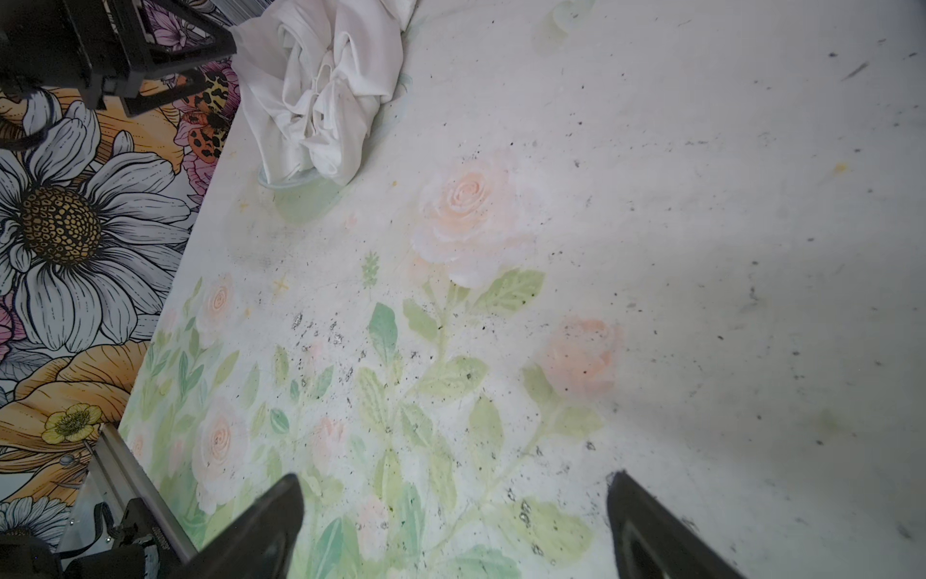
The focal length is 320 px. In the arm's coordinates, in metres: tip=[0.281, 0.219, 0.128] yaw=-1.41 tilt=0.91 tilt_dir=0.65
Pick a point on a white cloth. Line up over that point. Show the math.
White cloth: at (316, 77)
Spot straight below the gripper: (554, 448)
Error right in the image ≈ -0.199 m
Error up in the image ≈ 0.331 m
Image right, in the arm's axes = (cos(yaw), sin(yaw)) = (cos(-1.41), sin(-1.41)) = (0.160, -0.987)
Image up, in the arm's axes = (-sin(yaw), cos(yaw)) = (0.987, 0.160)
Move = error right · image right + error up · image up = -0.199 · (0.160, -0.987) + 0.331 · (0.987, 0.160) = (0.295, 0.249) m
Goal = tip + move = (0.281, 0.219) + (0.295, 0.249) = (0.576, 0.468) m
Distance to move = √(0.295² + 0.249²) = 0.386 m
Lined up already (within 0.02 m)? 0.386 ≥ 0.02, so no
